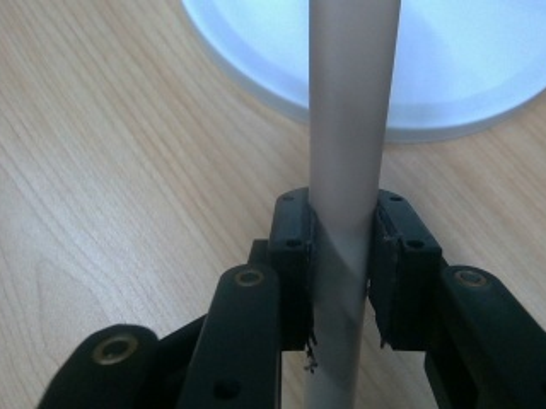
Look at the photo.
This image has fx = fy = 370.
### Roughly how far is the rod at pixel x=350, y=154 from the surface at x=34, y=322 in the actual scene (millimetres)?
Roughly 131 mm in a straight line.

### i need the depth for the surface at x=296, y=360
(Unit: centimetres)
Roughly 11.9 cm.

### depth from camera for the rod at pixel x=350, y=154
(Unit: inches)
3.0 in or so.

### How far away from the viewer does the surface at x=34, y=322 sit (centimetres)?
13.9 cm or so.

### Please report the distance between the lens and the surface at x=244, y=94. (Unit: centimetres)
That's 16.6 cm.

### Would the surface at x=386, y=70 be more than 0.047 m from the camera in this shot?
Yes.

